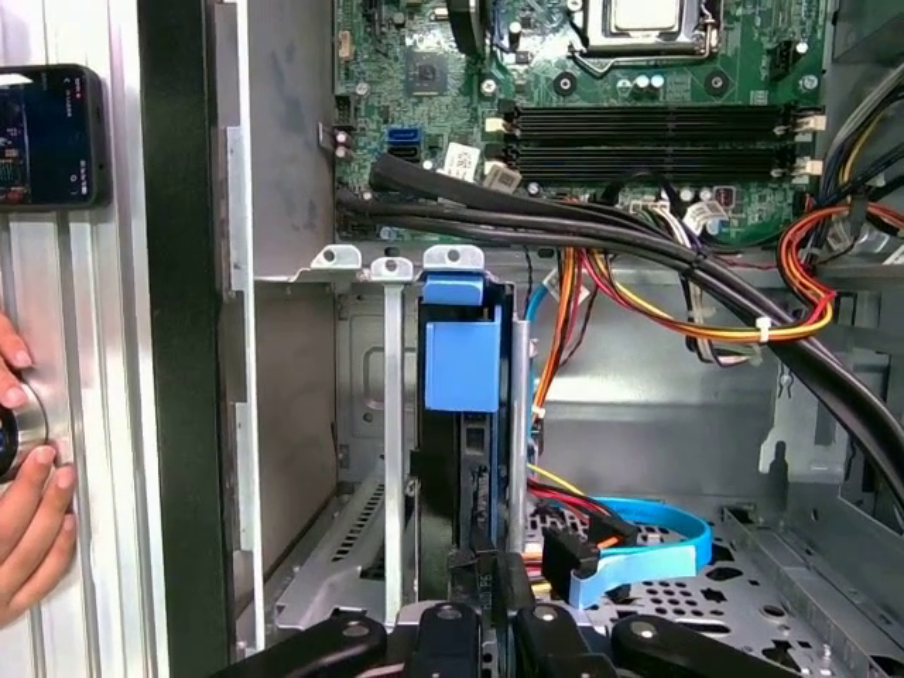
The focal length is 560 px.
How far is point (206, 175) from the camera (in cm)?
14.8
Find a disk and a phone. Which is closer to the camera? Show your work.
Disk: pixel (461, 362), depth ≈ 16.3 cm
Phone: pixel (51, 134), depth ≈ 31.9 cm
Compare the depths: 16.3 < 31.9
Closer to the camera: disk
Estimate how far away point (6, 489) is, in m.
0.337
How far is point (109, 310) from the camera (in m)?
0.342
